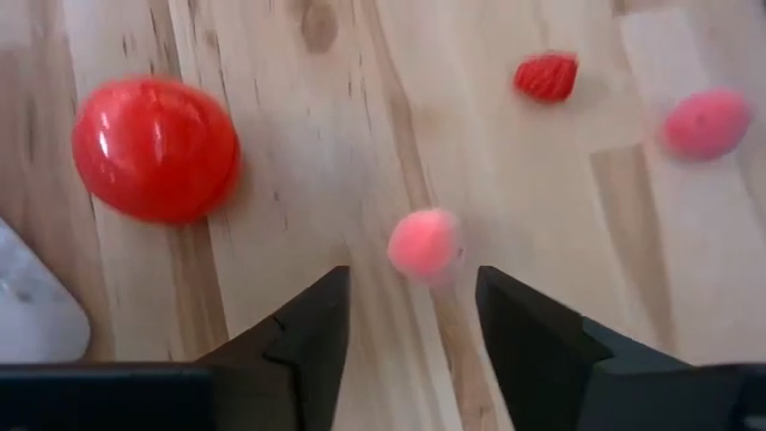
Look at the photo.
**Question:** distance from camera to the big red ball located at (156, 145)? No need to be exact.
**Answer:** 131mm

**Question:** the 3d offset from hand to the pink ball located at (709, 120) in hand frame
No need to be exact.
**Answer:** right: 140mm, up: 38mm and forward: 87mm

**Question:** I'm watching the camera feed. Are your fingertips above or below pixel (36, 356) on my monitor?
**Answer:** above

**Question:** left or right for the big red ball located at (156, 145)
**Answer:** left

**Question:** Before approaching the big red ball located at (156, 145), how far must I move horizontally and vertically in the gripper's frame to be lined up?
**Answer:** left: 88mm and up: 34mm

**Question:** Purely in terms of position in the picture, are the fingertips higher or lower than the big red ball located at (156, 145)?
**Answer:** lower

